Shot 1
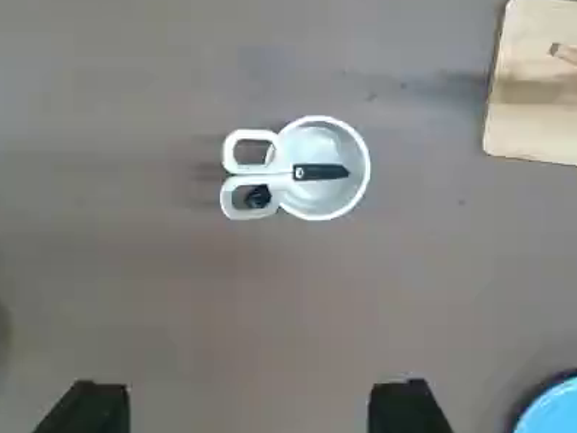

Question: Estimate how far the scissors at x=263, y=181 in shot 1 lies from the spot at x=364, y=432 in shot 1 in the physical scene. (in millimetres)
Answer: roughly 320 mm

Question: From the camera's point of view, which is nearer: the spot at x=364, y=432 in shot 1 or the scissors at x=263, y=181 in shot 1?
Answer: It's the scissors at x=263, y=181 in shot 1.

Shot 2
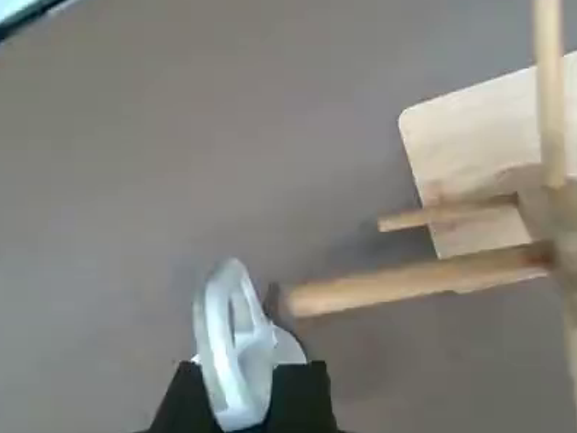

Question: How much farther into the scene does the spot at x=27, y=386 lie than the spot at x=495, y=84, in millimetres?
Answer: Around 207 mm deeper.

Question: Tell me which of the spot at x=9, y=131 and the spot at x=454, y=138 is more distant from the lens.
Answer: Looks like the spot at x=9, y=131.

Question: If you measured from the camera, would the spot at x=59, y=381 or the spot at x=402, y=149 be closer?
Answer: Should be the spot at x=402, y=149.

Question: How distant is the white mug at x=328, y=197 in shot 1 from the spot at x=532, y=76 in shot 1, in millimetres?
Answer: Best guess: 240 mm.

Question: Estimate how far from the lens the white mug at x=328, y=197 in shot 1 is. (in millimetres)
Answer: It's about 565 mm away.

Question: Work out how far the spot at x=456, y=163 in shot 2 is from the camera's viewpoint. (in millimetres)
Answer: Roughly 455 mm from the viewpoint.

